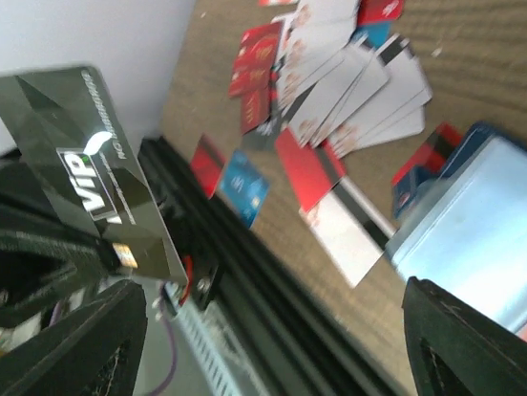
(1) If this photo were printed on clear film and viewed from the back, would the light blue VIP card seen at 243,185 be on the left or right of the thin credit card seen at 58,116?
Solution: Left
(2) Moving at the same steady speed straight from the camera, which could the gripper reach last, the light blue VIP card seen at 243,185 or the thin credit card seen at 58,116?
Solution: The light blue VIP card
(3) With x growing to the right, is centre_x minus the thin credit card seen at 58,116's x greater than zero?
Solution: Yes
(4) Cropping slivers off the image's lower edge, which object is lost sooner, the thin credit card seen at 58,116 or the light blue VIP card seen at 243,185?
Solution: The light blue VIP card
